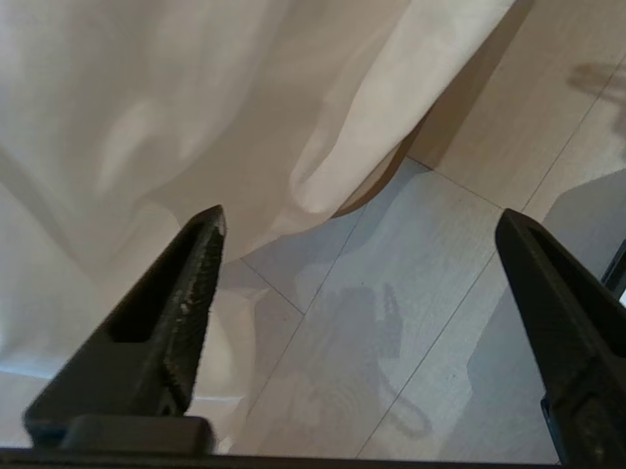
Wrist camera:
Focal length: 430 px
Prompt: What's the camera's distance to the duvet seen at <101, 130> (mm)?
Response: Approximately 129 mm.

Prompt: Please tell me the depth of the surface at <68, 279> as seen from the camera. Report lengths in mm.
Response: Approximately 127 mm.

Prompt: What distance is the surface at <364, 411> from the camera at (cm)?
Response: Approximately 64.7 cm.

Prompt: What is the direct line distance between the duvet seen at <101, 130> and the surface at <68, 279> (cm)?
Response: Approximately 4.5 cm.

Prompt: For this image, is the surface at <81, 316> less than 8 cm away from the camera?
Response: No.

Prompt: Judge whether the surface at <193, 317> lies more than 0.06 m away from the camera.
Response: Yes.

